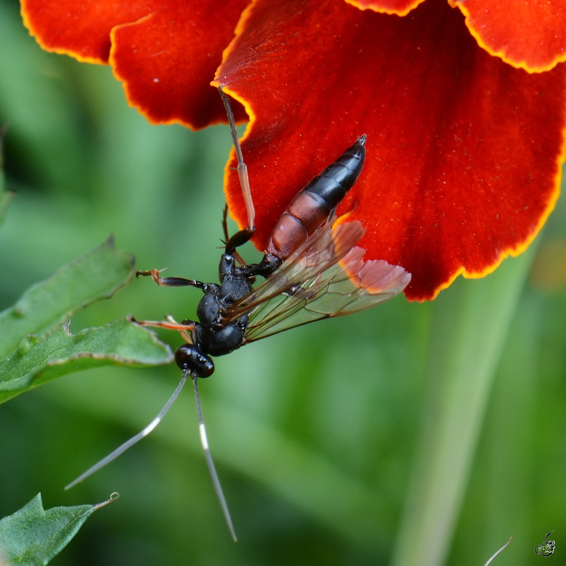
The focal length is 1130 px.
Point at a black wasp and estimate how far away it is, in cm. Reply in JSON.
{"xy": [287, 288], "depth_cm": 4.3}
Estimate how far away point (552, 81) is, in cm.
3.6
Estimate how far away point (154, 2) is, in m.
0.04
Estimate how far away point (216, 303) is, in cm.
4.6
